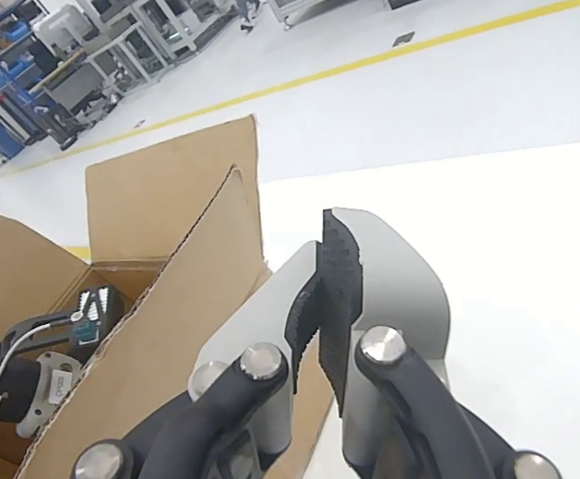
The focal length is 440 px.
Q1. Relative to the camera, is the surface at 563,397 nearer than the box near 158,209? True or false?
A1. true

